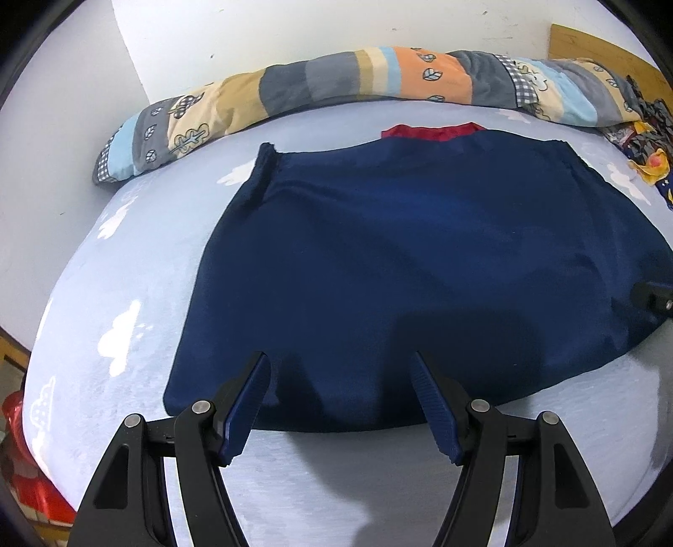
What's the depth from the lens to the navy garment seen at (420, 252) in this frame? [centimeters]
Roughly 15.9 cm.
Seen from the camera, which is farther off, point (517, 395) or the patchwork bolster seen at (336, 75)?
It's the patchwork bolster seen at (336, 75).
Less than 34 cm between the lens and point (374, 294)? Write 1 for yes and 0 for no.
1
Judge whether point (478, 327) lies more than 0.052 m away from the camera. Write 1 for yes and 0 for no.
1
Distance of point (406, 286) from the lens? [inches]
Around 5.8 in.
